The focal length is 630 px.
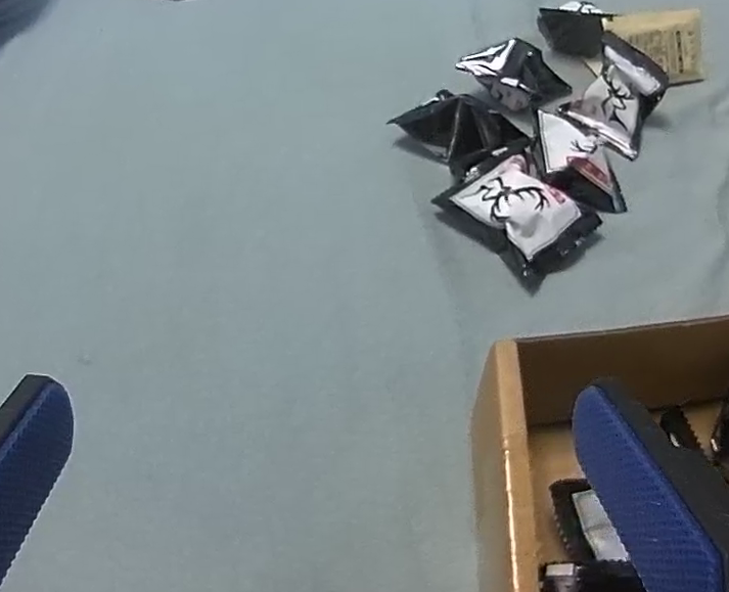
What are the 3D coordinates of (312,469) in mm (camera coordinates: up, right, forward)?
(-73, -21, 256)

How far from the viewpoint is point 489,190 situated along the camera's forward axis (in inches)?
11.78

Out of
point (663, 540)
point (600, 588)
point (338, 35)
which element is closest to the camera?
point (663, 540)

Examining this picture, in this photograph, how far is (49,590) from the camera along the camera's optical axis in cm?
22.8

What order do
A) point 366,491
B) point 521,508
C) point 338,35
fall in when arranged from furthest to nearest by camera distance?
point 338,35 > point 366,491 > point 521,508

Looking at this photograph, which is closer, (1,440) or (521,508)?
(1,440)

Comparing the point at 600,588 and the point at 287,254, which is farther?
the point at 287,254

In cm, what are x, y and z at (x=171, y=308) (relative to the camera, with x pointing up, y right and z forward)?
(-0.8, -9.7, 30.9)

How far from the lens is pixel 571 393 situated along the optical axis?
22.7 cm

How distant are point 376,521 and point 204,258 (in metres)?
0.165

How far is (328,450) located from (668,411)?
5.60 inches

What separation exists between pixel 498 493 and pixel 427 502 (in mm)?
66

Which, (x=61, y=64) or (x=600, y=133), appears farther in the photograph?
(x=61, y=64)

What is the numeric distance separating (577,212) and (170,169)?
9.37 inches

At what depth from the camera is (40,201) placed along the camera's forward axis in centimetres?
36.5

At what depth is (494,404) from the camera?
193mm

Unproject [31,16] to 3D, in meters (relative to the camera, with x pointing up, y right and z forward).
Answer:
(0.277, -0.342, 0.534)

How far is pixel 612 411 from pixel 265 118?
331mm

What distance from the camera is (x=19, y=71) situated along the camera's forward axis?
1.540 feet

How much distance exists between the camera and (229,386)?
28.1cm

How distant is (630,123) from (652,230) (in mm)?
71

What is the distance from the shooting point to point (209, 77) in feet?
1.390

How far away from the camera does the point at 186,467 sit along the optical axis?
0.852 feet
